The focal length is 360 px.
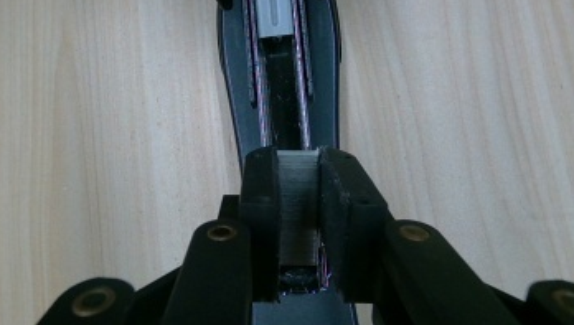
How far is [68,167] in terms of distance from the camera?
0.167m

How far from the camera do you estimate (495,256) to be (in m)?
0.157

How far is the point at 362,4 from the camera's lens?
0.547 ft

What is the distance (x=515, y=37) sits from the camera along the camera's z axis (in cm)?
16.3

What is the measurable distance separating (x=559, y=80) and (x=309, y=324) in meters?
0.149

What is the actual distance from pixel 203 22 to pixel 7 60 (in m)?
0.104

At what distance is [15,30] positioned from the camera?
173mm

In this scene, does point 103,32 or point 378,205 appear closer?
point 378,205

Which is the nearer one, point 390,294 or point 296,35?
point 390,294

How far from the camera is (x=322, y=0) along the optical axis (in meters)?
0.142

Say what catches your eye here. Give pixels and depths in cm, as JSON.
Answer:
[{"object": "long loading channel", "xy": [279, 98], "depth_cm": 13.1}]

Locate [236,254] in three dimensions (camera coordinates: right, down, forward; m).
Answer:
(-0.009, 0.017, 0.065)

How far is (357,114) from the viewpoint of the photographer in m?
0.163

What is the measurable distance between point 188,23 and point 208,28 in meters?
0.010

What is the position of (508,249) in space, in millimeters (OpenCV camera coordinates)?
(93, 37, 157)

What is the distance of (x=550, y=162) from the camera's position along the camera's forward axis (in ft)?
0.521

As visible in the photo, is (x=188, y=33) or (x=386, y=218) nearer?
(x=386, y=218)

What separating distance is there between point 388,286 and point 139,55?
15.5 cm
